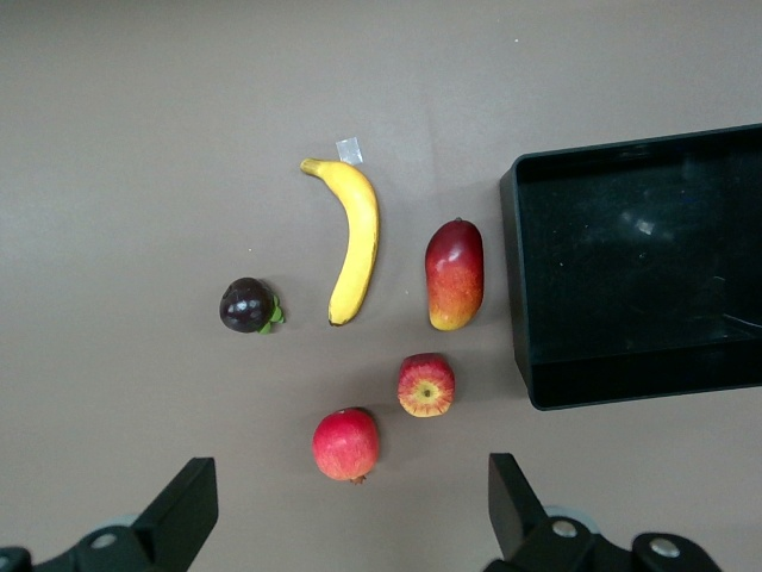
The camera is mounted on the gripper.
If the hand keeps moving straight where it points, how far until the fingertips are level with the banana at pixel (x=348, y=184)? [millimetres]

346 mm

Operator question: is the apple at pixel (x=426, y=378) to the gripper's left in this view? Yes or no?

No

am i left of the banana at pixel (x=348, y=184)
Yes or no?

No

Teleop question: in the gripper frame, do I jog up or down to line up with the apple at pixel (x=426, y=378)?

Down

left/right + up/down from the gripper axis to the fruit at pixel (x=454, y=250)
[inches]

3.2 in right / 3.0 in up

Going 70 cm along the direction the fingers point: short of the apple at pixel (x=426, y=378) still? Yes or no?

No

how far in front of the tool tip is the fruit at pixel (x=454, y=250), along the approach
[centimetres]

32.1 cm

